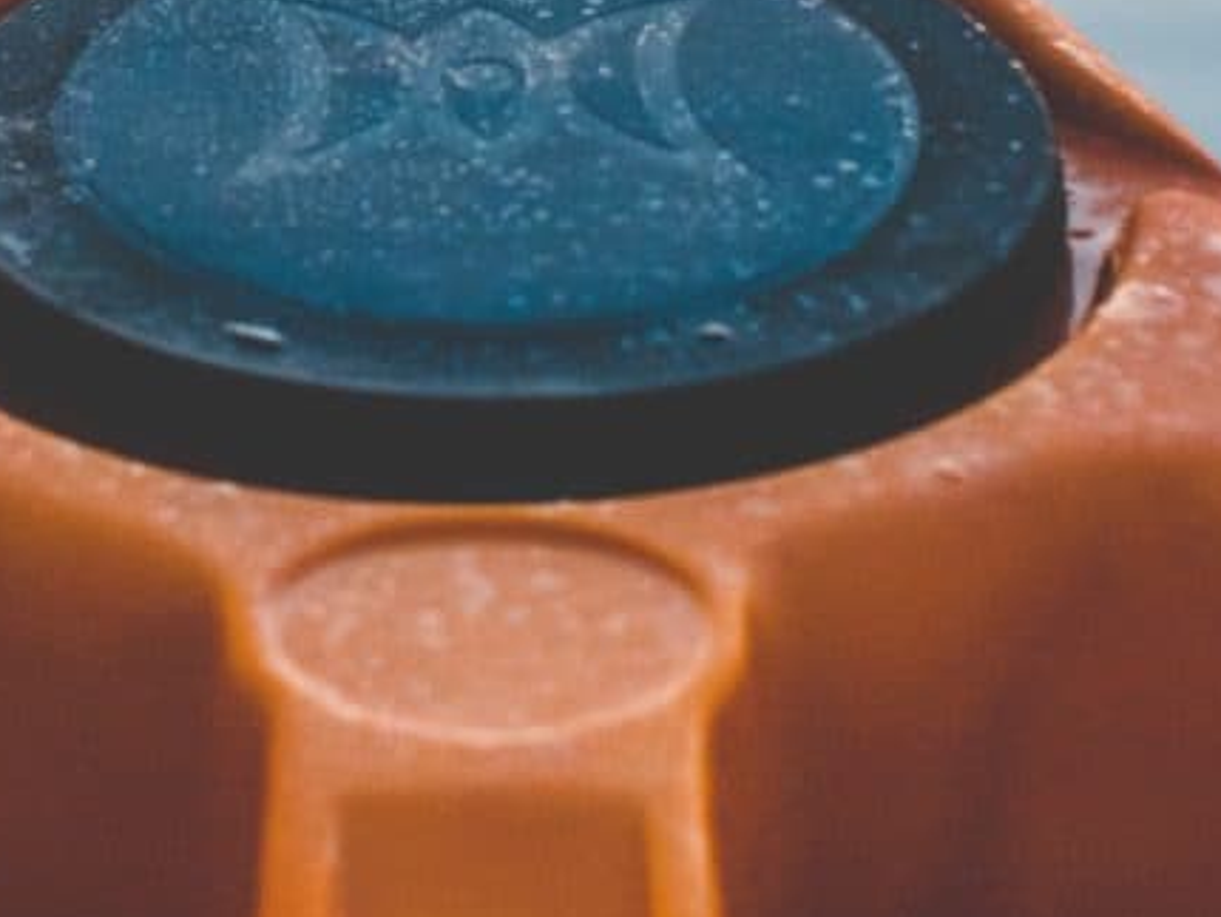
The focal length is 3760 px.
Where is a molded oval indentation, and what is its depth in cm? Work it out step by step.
Pixel: (492, 634)
Edge pixels: (276, 628), (708, 634)
Size in the image = sqrt((708 - 276)^2 + (634 - 628)^2) = 432 px
Physical size ≈ 8.1 cm
Depth = focal length * physical size / size in the image = 3760 * 8.1 / 432 = 70.5 cm
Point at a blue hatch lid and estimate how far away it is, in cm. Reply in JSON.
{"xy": [486, 202], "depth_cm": 81.4}
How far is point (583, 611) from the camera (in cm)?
70.6
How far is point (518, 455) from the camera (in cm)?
74.5
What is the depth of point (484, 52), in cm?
87.4
